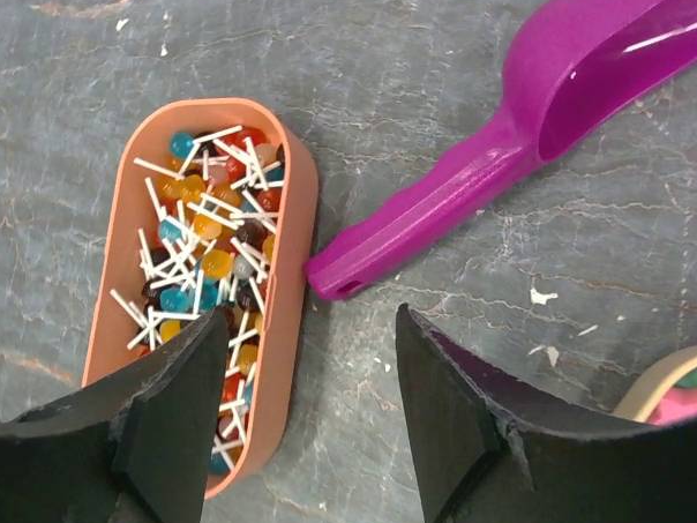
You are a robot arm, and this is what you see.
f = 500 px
Next: the purple scoop near (x=545, y=112) or pixel (x=344, y=303), which is closer to the camera?
The purple scoop near (x=545, y=112).
How much distance separates the camera from pixel (x=70, y=65) (centimeters)?
34.0cm.
Under 30cm from the camera, pixel (x=579, y=52)?
Yes.
Could you estimate how far pixel (x=189, y=174) is from the camera (centimeters)?
27.2cm.
Which has the larger depth value, pixel (x=294, y=9) or pixel (x=652, y=88)?
Pixel (x=294, y=9).
